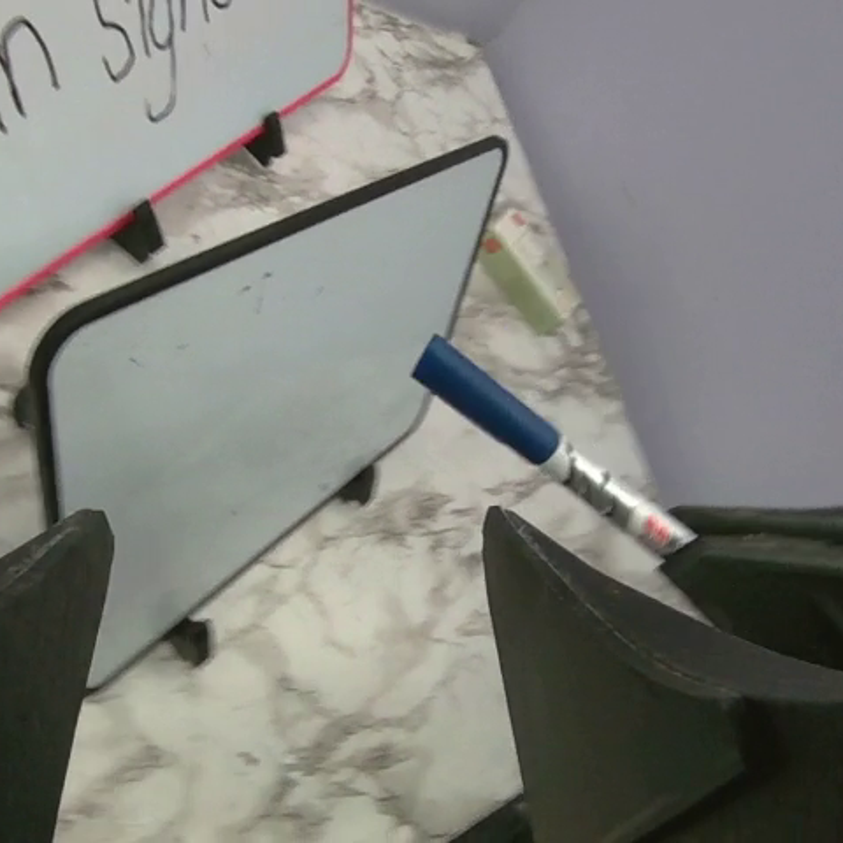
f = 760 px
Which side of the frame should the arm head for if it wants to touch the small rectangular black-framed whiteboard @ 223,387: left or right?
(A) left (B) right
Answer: (A) left
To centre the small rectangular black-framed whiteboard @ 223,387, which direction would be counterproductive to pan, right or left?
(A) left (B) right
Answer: (B) right
